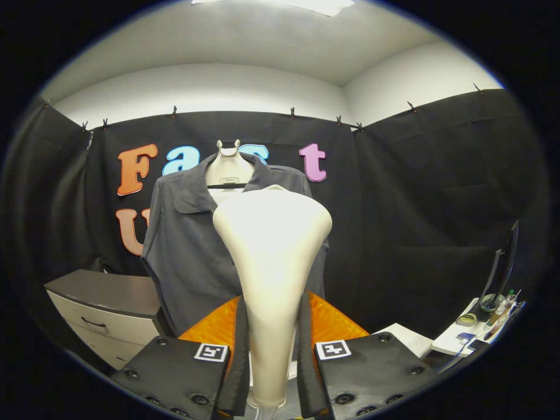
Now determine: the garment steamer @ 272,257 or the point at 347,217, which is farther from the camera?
point at 347,217
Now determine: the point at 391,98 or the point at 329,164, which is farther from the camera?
point at 391,98
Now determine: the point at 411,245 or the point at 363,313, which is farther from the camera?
point at 363,313
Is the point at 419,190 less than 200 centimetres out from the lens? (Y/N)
Y
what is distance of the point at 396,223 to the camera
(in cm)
109.0
